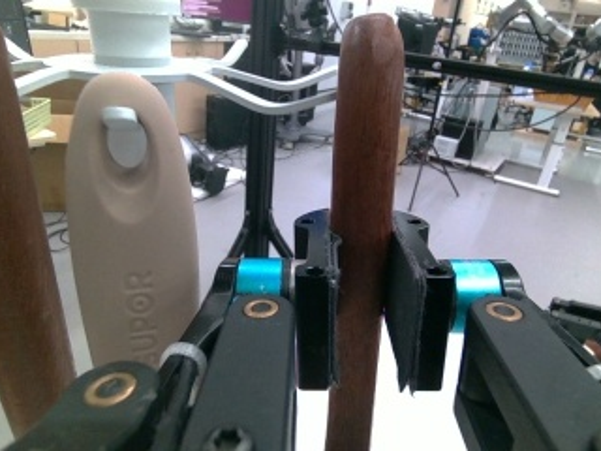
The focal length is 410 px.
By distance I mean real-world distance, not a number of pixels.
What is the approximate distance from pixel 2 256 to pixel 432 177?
337.0cm

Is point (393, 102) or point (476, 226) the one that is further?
point (476, 226)

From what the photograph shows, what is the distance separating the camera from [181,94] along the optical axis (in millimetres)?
3150

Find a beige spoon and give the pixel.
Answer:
(130, 217)

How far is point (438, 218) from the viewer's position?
2.548 m

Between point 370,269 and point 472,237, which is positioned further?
point 472,237

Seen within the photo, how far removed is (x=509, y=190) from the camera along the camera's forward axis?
3.116 metres

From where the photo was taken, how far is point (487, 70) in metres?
1.041

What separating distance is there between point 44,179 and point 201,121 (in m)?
1.523

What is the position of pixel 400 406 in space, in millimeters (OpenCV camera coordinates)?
(129, 232, 515)

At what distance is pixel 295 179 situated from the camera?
291.9 cm

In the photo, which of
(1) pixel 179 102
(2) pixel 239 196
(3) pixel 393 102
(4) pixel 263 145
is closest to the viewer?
(3) pixel 393 102

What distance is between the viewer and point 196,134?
3.402m

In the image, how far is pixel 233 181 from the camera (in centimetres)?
275.6

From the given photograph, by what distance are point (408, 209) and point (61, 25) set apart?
240.8 centimetres

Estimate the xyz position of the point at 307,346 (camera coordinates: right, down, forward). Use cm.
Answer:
(0.1, 2.4, 8.1)

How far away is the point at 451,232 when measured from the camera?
2.387 m

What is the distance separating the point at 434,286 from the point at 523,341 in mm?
19
